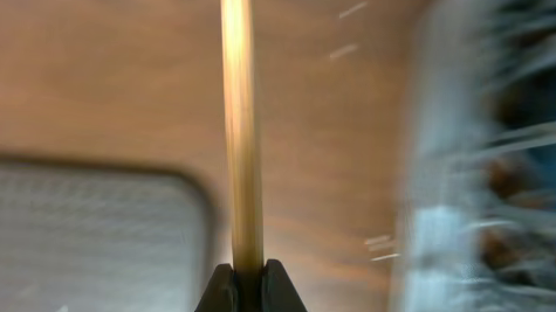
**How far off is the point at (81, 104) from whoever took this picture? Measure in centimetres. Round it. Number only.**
34

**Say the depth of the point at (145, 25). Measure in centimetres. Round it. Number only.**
34

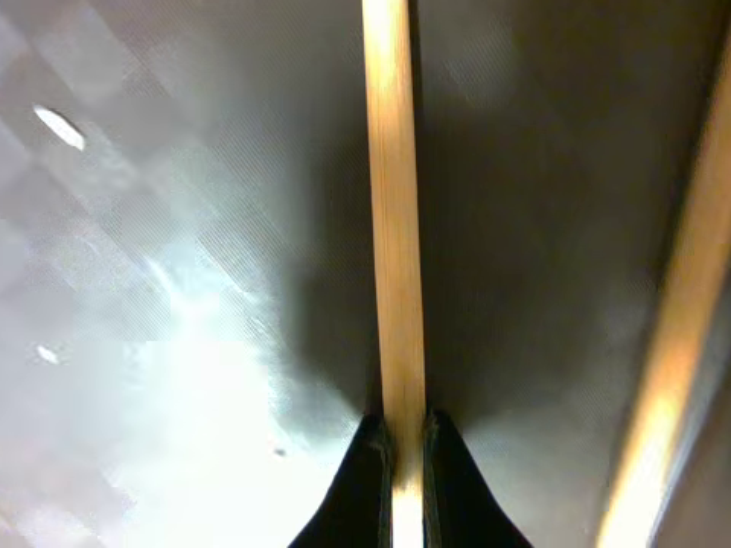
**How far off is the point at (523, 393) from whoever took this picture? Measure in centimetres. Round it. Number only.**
9

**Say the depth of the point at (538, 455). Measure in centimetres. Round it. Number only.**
10

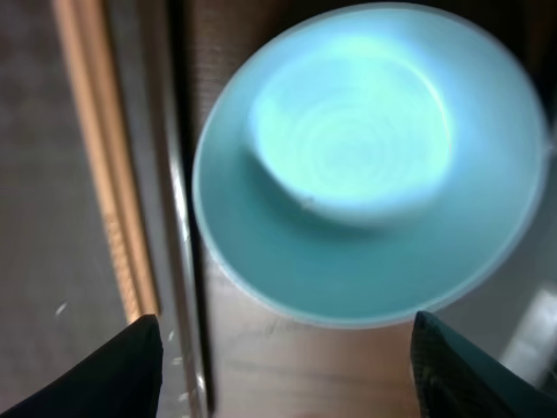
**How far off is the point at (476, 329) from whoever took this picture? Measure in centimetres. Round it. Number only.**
18

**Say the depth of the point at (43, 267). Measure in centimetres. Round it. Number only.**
19

